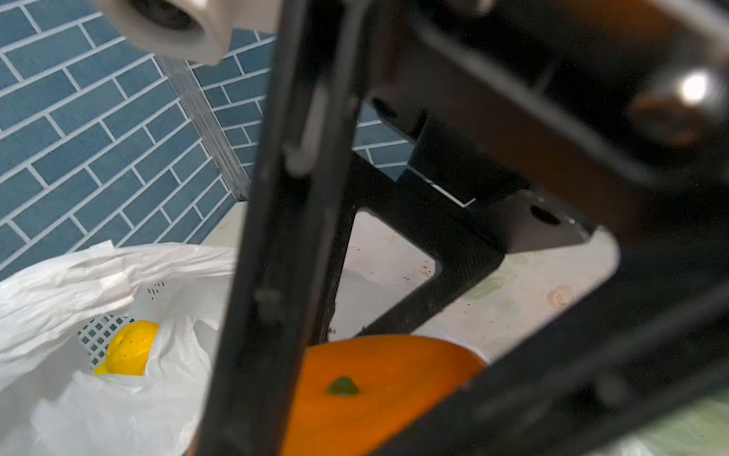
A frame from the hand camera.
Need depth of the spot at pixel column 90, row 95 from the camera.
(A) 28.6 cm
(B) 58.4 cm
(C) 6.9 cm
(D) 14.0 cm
(B) 58.4 cm
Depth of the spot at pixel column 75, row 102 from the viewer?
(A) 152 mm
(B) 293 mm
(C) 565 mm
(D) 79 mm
(C) 565 mm
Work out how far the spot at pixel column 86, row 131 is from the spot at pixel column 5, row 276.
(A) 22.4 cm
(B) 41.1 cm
(A) 22.4 cm
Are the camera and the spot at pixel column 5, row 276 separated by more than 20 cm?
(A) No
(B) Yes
(B) Yes
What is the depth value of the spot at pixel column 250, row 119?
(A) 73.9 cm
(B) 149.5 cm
(A) 73.9 cm
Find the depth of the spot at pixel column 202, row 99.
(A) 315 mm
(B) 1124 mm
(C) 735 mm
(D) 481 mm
(C) 735 mm
